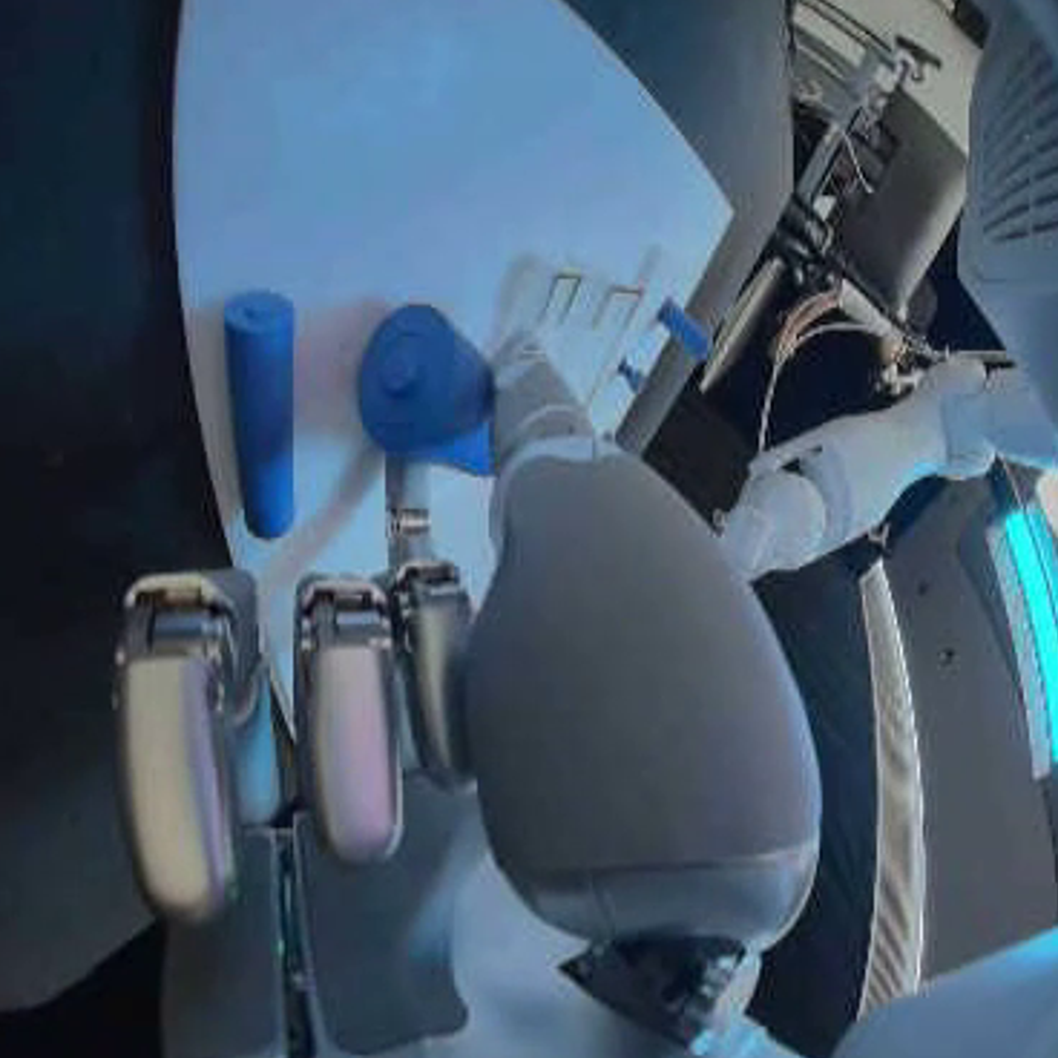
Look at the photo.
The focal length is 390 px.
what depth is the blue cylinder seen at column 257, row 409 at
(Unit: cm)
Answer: Around 7.0 cm.
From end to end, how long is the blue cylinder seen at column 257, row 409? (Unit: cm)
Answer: around 4.8 cm
